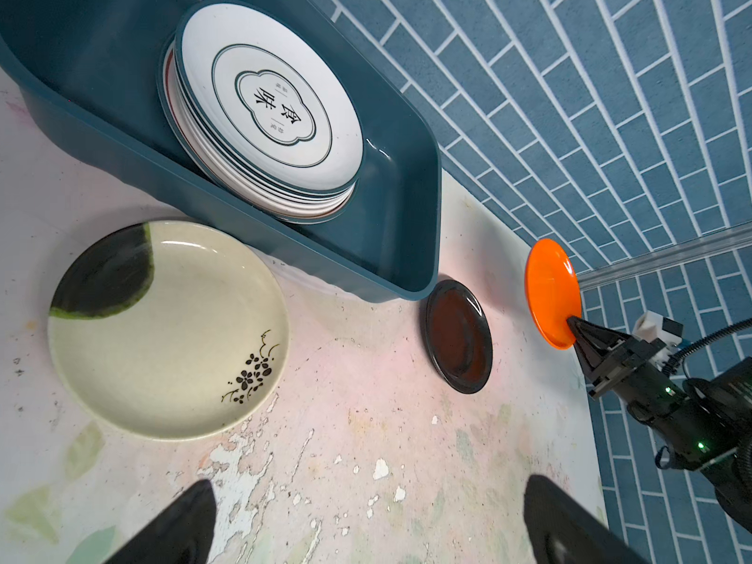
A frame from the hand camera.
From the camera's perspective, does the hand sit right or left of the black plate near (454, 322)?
left
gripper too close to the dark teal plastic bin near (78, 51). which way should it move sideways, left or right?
right
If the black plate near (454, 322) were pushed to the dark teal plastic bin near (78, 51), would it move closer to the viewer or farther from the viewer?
closer
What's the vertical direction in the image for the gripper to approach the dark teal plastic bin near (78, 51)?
up
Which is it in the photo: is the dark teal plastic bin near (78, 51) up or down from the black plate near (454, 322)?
up
